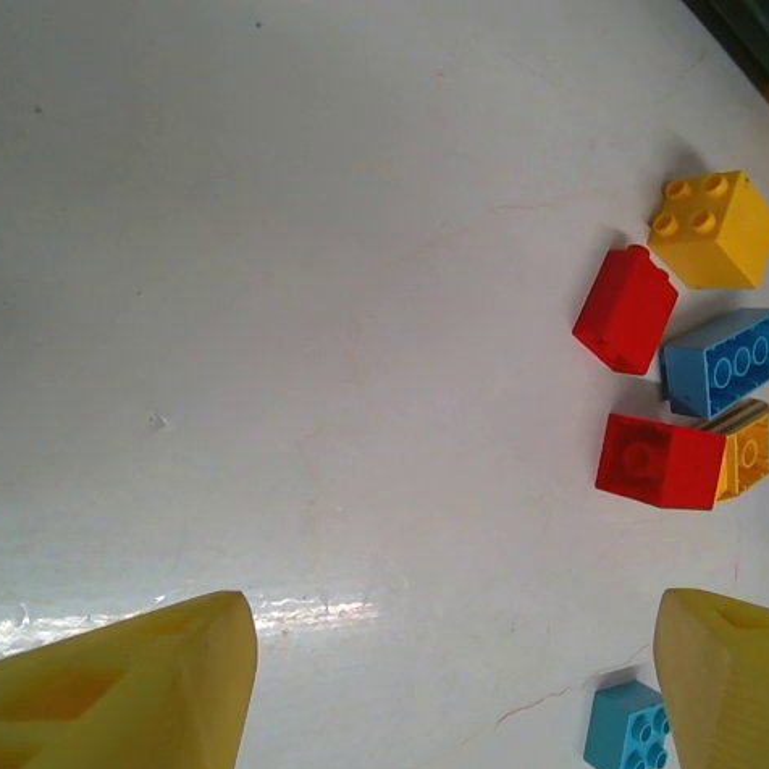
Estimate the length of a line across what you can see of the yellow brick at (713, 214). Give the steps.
Physical span ≈ 4.8 cm
Edges: (713, 175), (713, 288)
Span in pixels = 288 - 175 = 113 px
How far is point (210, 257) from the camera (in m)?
0.158
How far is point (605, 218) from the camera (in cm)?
24.5
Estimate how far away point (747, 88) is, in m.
0.294
